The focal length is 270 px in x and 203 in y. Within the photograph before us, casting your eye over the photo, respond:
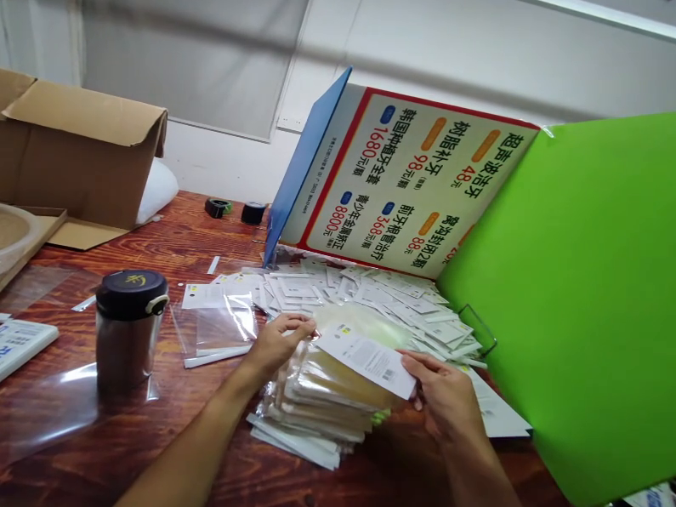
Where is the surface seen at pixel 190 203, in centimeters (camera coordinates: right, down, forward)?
(-64.2, -28.4, 106.2)

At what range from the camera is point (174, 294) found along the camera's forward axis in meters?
0.52

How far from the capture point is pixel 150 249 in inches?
25.19

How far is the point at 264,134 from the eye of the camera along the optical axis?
175.3cm

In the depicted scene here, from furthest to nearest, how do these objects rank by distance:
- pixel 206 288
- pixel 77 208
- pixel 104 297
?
pixel 77 208 → pixel 206 288 → pixel 104 297

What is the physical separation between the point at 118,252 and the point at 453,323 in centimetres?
82.7

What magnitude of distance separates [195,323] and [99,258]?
334mm

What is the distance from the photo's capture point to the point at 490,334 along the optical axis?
0.67m

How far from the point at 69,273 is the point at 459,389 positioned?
70.3cm

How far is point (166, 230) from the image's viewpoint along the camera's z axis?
769mm

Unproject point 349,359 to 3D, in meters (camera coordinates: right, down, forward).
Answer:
(0.011, 0.186, 0.389)

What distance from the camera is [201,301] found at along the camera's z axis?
1.702 ft

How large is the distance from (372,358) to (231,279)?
38.3 centimetres

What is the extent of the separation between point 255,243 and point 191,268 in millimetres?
276

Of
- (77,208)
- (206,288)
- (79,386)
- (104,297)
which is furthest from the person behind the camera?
(77,208)

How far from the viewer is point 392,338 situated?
1.605 feet

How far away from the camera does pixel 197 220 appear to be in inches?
36.14

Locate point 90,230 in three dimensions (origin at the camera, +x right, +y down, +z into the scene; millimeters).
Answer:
(-674, -78, 631)

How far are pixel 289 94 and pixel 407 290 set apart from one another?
1.80 m

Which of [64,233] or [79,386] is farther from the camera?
[64,233]

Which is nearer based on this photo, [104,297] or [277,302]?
[104,297]

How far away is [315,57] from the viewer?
1.53 meters

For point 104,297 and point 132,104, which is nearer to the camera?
point 104,297
